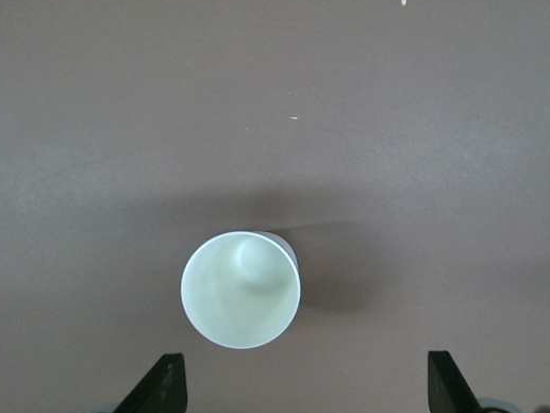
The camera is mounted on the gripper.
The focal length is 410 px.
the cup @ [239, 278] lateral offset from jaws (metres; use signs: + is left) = 0.065
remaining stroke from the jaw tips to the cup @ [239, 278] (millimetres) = 176
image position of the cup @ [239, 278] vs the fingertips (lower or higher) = higher
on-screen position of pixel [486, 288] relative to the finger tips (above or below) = above
